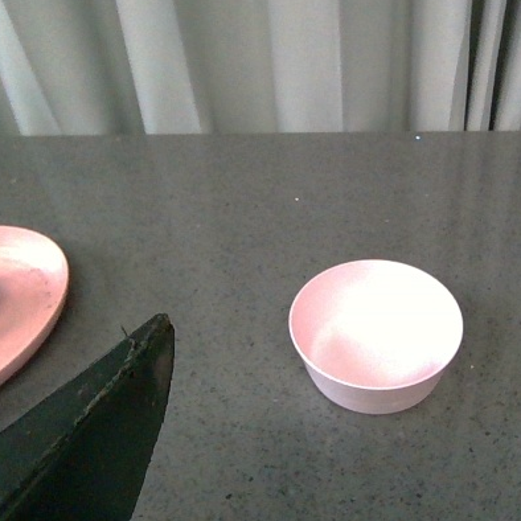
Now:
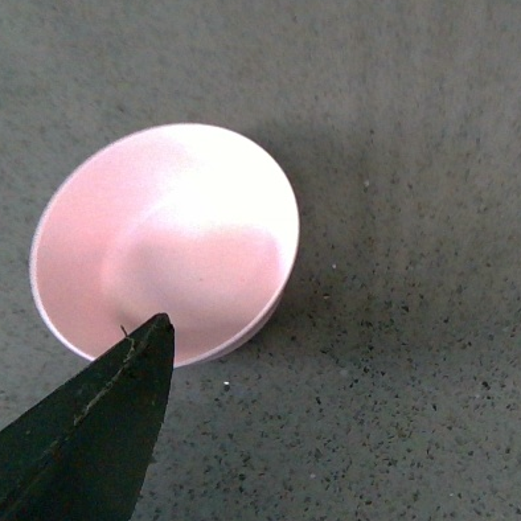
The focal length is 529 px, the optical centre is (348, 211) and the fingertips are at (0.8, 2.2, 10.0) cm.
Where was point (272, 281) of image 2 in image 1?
[437, 363]
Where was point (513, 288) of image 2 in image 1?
out of view
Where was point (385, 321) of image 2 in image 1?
[514, 404]
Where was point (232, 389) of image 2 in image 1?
[406, 436]
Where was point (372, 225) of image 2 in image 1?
[496, 344]
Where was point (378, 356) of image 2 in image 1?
[512, 425]
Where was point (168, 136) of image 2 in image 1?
[366, 266]
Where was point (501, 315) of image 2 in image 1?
out of view
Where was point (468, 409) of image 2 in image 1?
out of view
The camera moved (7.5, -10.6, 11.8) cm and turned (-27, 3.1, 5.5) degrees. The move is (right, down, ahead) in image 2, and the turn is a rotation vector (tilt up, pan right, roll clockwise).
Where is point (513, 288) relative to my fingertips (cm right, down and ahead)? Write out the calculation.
Match in image 1: out of view, so can't triangulate
Estimated depth ≈ 25.5 cm
Right of the camera = (x − centre x) × depth ÷ focal length = (513 − 348) × 25.5 ÷ 529 = 8.0 cm
Down from the camera = (y − centre y) × depth ÷ focal length = (288 − 211) × 25.5 ÷ 529 = 3.7 cm
From the fingertips = (right, down, depth) − fingertips = (8.0, 3.7, 25.5) − (0.8, 2.2, 10.0) = (7.2, 1.5, 15.5) cm
If I closed now, would that point be between the fingertips? no
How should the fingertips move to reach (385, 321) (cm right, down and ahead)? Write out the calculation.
Match in image 1: (514, 404)
Lens distortion: small
Corrected for the turn = (514, 404) rotated by (27, -3.1, -5.5) degrees = (481, 132)
Disparity in y = 132 − 321 = -189 px
Pixels from centre = 132 − 211 = -79 px
Depth = (focal length × move down − pixels from centre × move ahead) ÷ disparity = (529 × (-10.6) − (-79) × 11.8) ÷ (-189) = (-5607.4 − (-932.2)) ÷ (-189) = -4675.2 ÷ (-189) = 24.7 cm
Right of the camera = (x − centre x) × depth ÷ focal length = (385 − 348) × 24.7 ÷ 529 = 1.7 cm
Down from the camera = (y − centre y) × depth ÷ focal length = (321 − 211) × 24.7 ÷ 529 = 5.1 cm
From the fingertips = (right, down, depth) − fingertips = (1.7, 5.1, 24.7) − (0.8, 2.2, 10.0) = (0.9, 2.9, 14.7) cm
If I closed now, would that point be between the fingertips? no
